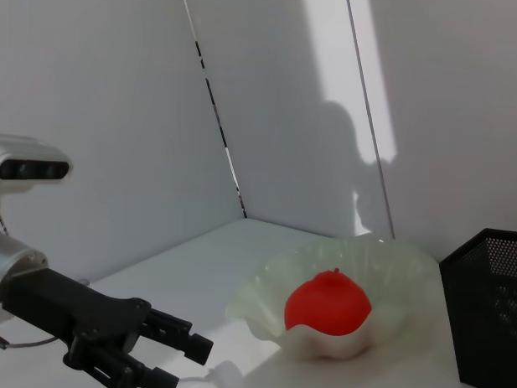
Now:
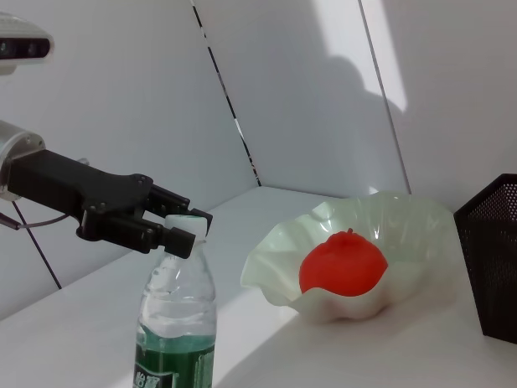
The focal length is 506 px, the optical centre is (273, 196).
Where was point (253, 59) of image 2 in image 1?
[250, 96]
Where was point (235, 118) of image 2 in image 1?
[225, 147]
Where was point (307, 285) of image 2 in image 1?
[293, 321]
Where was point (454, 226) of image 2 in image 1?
[439, 275]
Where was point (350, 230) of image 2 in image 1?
[336, 269]
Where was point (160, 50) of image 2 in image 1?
[160, 80]
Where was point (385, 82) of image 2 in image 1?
[377, 130]
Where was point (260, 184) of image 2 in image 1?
[246, 216]
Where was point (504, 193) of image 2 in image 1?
[486, 246]
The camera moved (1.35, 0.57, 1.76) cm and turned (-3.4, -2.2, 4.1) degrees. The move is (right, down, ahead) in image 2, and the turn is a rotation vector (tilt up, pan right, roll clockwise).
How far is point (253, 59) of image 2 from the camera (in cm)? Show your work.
Match in image 1: (250, 96)
Lens distortion: small
With the camera's turn undone = (250, 96) rotated by (3.4, 2.2, -4.1) degrees = (261, 66)
Shift in x = 261 - 253 = 8 px, too small to triangulate
Depth by eye ~ 81.8 cm
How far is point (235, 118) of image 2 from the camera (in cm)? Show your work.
Match in image 1: (225, 147)
Lens distortion: small
With the camera's turn undone = (225, 147) rotated by (3.4, 2.2, -4.1) degrees = (240, 120)
Shift in x = 240 - 235 = 5 px, too small to triangulate
Depth by eye ~ 96.5 cm
